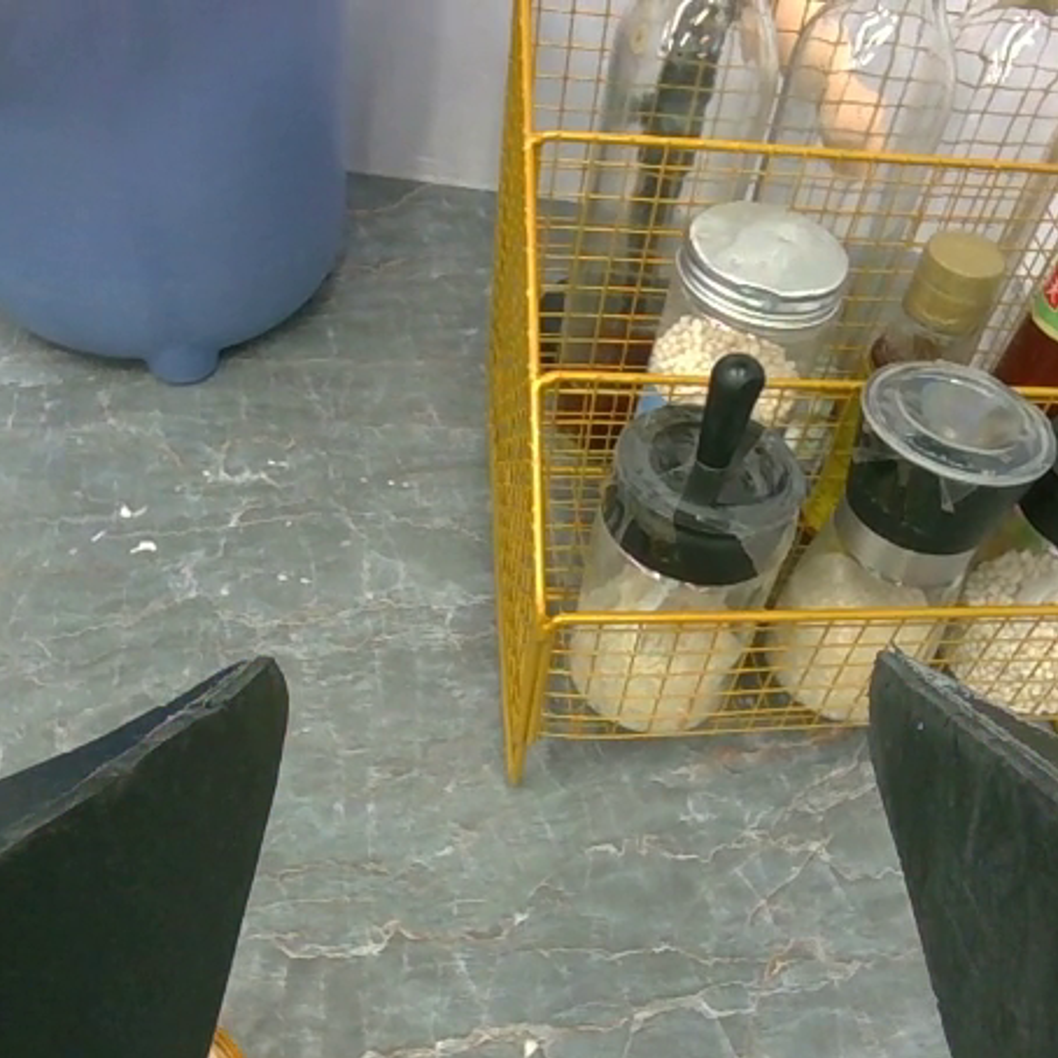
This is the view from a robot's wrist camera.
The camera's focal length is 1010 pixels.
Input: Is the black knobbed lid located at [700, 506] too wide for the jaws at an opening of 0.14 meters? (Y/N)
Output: N
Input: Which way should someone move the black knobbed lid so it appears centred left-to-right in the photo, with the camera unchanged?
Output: left
